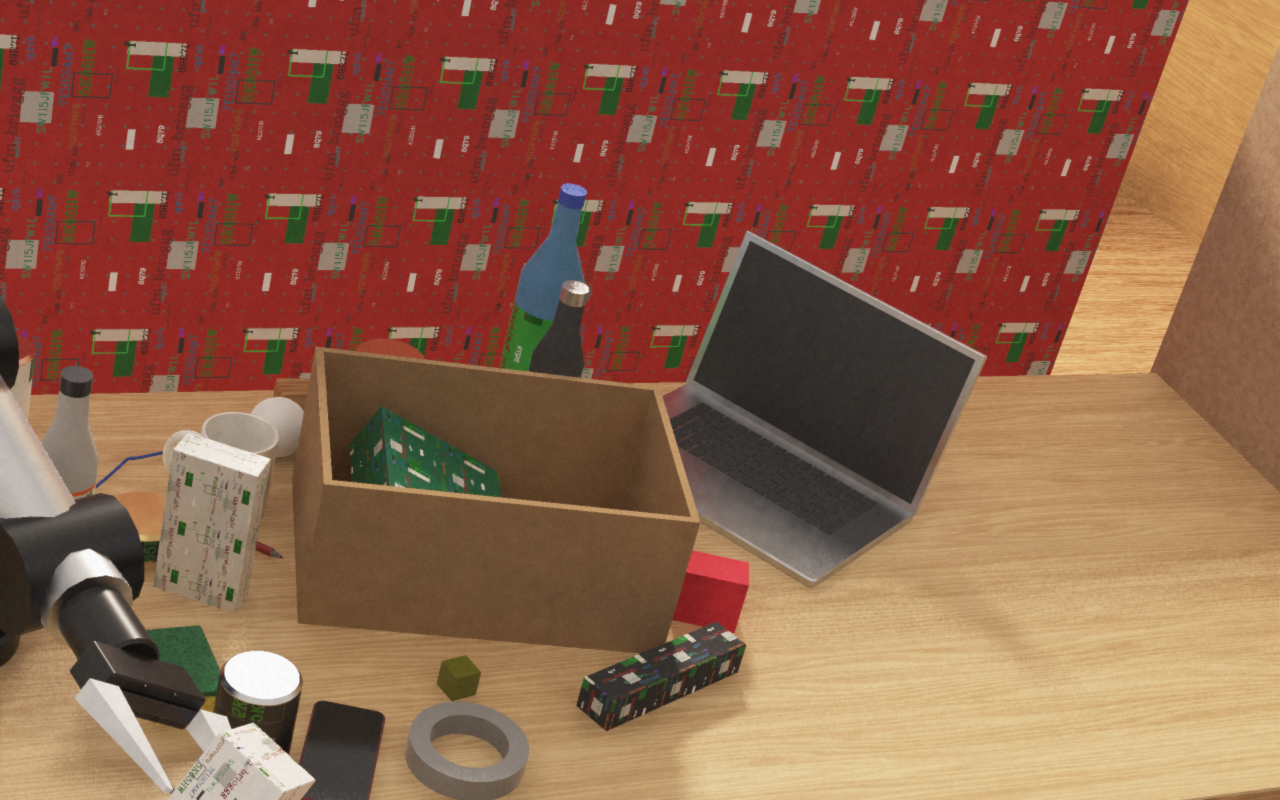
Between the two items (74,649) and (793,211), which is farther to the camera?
(793,211)

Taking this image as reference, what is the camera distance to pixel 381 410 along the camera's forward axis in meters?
2.40

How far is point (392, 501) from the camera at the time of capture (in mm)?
2194

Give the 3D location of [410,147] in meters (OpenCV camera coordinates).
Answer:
(-0.284, -0.312, 2.781)

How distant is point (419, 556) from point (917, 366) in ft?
2.37

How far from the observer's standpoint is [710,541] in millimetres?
2555

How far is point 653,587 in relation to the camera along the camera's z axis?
2.30 meters

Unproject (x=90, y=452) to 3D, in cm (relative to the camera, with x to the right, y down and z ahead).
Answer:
(-52.7, 5.0, 215.8)

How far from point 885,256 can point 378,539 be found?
118.8 cm

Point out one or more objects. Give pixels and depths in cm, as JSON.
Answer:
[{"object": "phone", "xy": [341, 751], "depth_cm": 209.3}]

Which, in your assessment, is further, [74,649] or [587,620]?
[587,620]

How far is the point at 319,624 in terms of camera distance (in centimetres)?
226.0

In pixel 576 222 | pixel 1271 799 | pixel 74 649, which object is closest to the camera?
pixel 74 649

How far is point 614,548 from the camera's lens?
2266 millimetres

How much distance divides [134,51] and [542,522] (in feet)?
2.57

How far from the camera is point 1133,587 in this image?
267.8 cm

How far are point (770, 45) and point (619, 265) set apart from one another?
0.35 meters

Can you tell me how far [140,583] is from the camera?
2003mm
